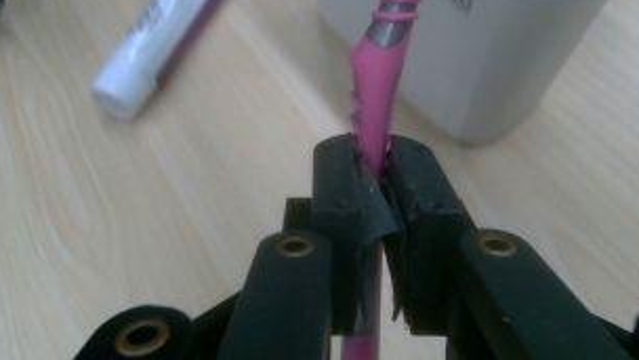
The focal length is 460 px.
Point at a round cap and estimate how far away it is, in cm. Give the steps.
Pixel: (122, 87)
Opposite edges: (106, 110), (136, 70)
Span in pixels = sqrt((136 - 106)**2 + (110 - 70)**2) = 50 px
Actual span ~ 2.9 cm
Depth = focal length * actual span / span in pixels = 460 * 2.9 / 50 = 26.7 cm
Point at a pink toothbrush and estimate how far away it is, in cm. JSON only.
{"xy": [379, 51], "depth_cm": 8.5}
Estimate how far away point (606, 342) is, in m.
0.050
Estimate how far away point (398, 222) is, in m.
0.083
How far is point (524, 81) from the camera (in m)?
0.201
